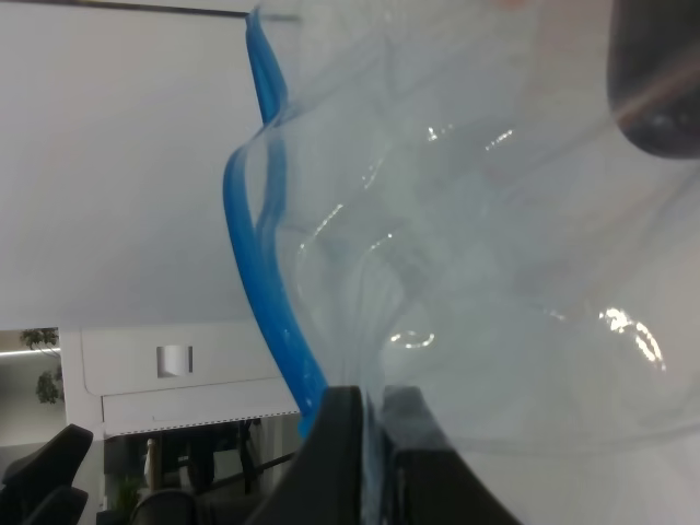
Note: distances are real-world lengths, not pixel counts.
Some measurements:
Q1. Tell me how far it is between the point at (477, 497) and the point at (474, 505).
A1. Roughly 0.2 cm in a straight line.

Q2. Please tell me the depth of the point at (474, 505) as seen from the camera.
A2. 8.1 cm from the camera.

Q3. From the camera, how far is the point at (477, 497)?
A3. Roughly 8.2 cm from the viewpoint.

